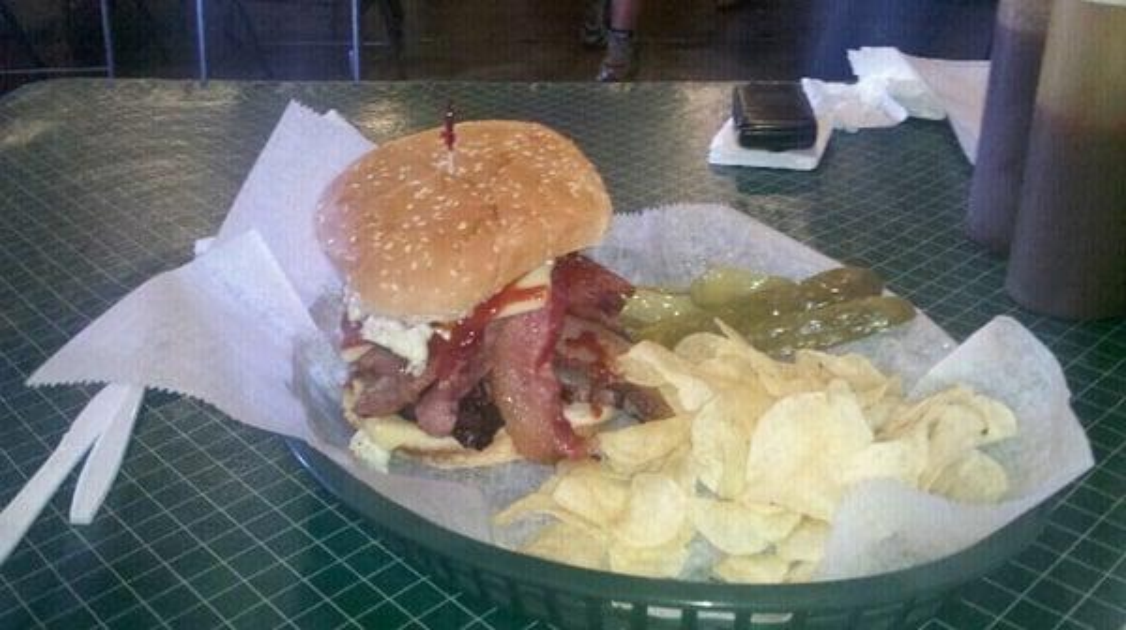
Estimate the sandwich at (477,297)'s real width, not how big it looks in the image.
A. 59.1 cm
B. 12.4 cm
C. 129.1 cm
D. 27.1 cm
B
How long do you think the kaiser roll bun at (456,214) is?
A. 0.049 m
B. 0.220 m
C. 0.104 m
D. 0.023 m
C
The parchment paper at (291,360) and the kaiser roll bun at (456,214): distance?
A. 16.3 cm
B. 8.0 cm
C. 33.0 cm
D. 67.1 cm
B
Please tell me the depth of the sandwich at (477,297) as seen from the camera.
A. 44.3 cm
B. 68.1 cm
B
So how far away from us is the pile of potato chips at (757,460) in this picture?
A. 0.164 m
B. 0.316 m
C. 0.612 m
C
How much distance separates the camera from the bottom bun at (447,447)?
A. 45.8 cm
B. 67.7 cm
B
